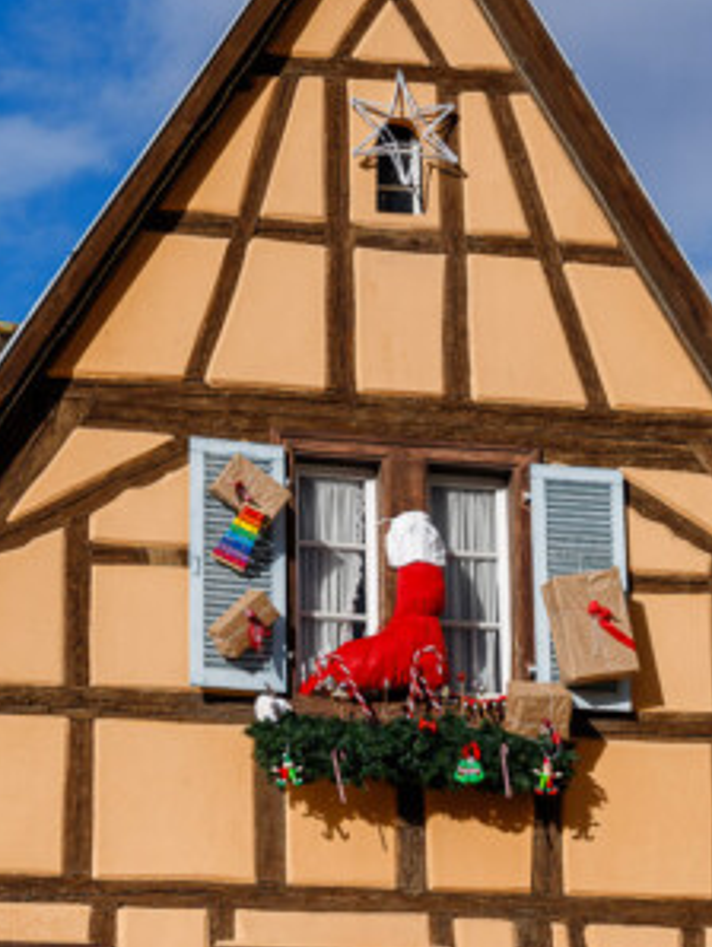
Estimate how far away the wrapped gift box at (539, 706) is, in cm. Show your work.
Opposite edges: (505, 710), (572, 710)
Actual size ≈ 30.4 cm
Apparent size = 572 - 505 = 67 px
Focal length ≈ 3010 px
Distance from the camera = focal length * actual size / apparent size = 3010 * 30.4 / 67 = 1365.7 cm
